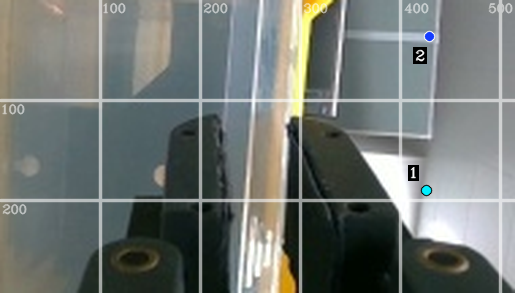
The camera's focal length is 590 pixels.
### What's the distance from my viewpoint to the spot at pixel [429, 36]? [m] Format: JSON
{"value_m": 2.01}

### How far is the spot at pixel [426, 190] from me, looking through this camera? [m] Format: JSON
{"value_m": 2.82}

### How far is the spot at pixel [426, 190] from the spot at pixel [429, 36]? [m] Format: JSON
{"value_m": 1.02}

